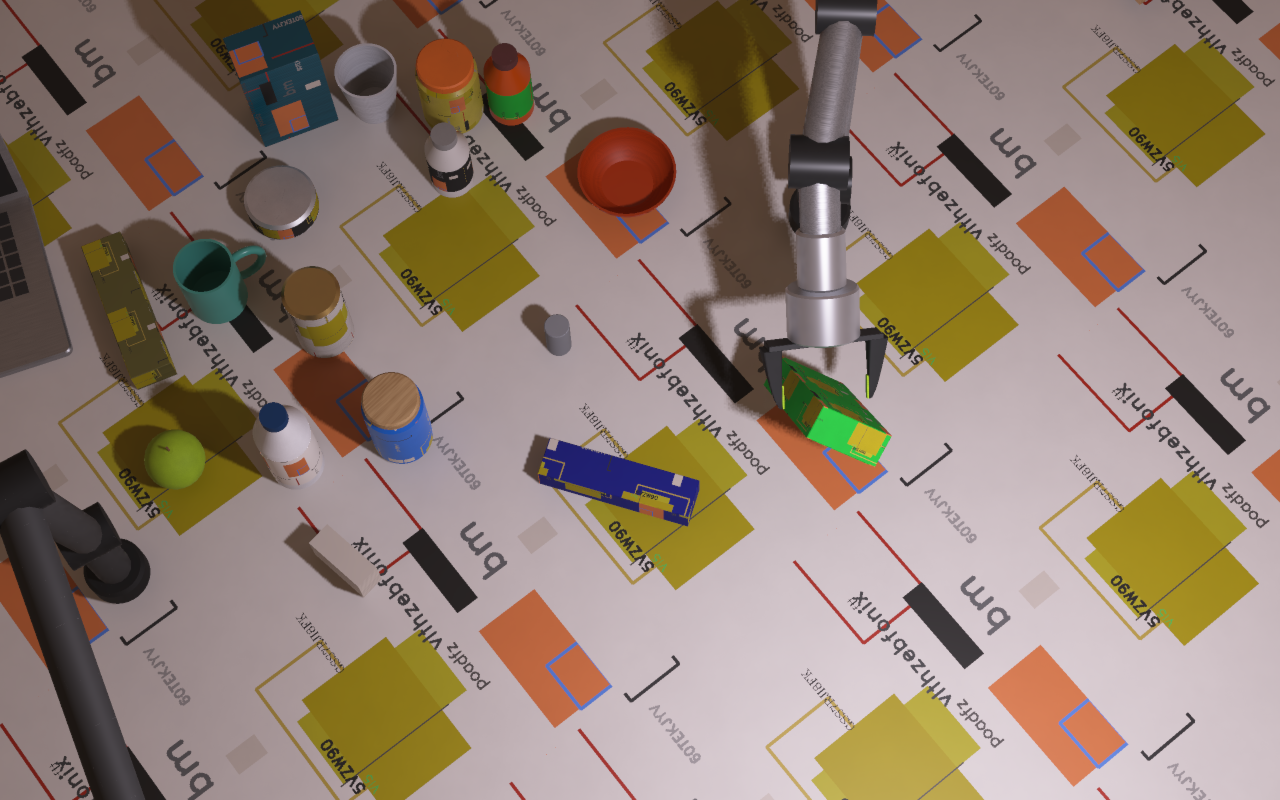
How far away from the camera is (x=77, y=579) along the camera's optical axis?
93.06 inches

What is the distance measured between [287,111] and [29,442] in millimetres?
488

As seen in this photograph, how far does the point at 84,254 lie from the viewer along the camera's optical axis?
2.463 m

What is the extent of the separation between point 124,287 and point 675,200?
0.653 metres

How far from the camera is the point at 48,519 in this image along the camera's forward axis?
1.907 meters

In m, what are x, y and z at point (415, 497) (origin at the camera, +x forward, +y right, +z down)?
(2.393, -0.255, 0.111)

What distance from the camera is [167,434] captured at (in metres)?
2.363

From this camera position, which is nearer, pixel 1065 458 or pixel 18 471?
pixel 18 471

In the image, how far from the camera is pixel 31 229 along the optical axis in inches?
98.51

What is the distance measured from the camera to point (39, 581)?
1.783 meters

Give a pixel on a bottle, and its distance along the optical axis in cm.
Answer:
(288, 446), 228.4 cm

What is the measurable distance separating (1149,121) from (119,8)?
1272 millimetres

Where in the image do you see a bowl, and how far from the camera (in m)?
[626,172], 2.528 m

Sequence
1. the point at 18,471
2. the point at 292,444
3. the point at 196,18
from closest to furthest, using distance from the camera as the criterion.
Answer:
the point at 18,471 → the point at 292,444 → the point at 196,18

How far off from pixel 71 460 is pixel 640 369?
0.660 m

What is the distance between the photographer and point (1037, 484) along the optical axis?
2389 mm

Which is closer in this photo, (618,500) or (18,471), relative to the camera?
(18,471)

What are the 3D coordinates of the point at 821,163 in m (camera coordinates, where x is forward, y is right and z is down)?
(2.118, 0.182, -0.237)

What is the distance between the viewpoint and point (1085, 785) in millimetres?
2270
